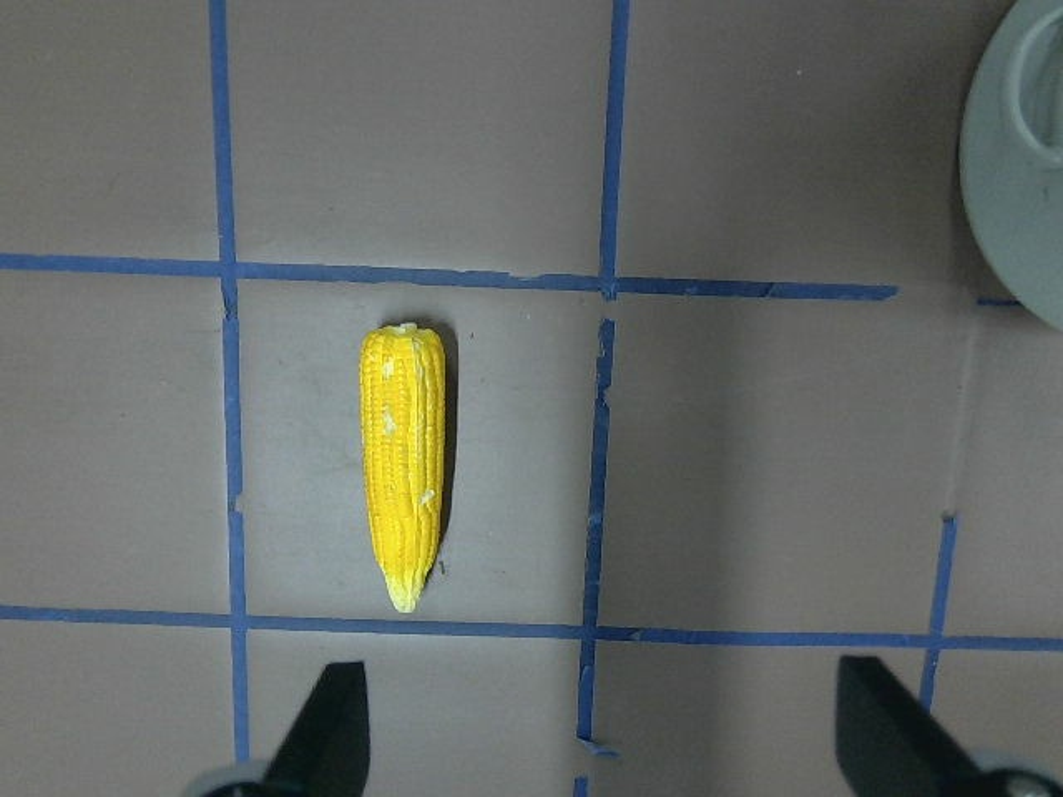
How wide should I open the fingers to get around the corn? Answer in cm. Answer in a sentence.

Measured across, the corn comes to 4.7 centimeters.

How long is the corn? Answer in cm. Answer in a sentence.

Measured end to end, the corn is approximately 18.4 centimeters.

What is the depth value of the corn? Answer in cm. Answer in a sentence.

Along the camera's viewing axis, the corn is 44.5 centimeters out.

